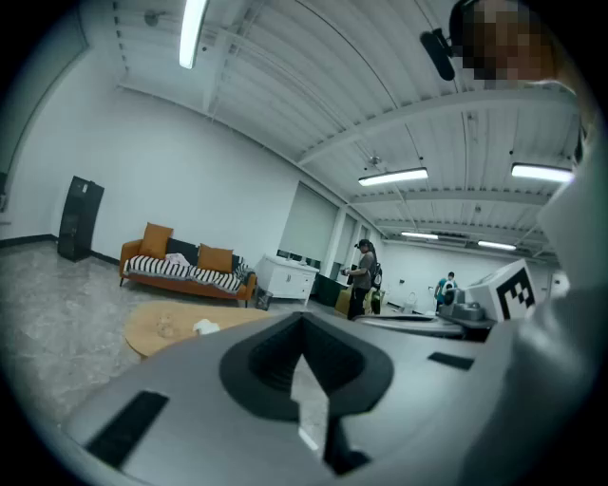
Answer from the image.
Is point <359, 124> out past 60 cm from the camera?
yes

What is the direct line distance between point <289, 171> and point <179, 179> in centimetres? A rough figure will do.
201 cm

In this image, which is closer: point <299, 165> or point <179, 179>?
point <179, 179>

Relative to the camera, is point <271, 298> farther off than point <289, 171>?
no

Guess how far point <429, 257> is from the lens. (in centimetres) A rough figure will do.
429 cm

